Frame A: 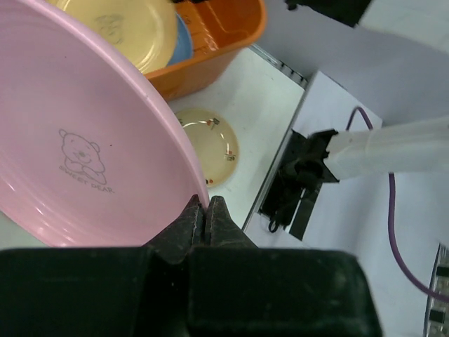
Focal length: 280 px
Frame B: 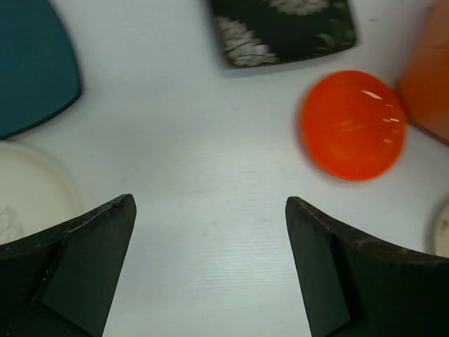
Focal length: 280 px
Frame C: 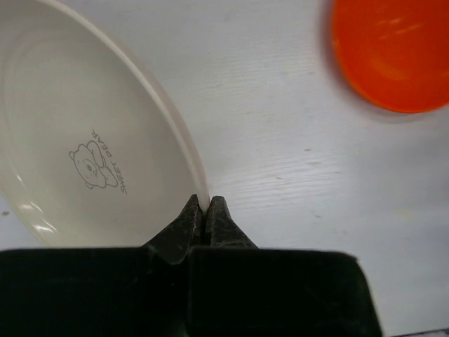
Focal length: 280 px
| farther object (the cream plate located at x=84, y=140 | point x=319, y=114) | point x=319, y=114 |
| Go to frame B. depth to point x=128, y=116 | 35 centimeters |
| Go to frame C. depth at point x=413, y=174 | 27 centimeters |
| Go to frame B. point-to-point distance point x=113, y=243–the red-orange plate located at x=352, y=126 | 36 centimeters |
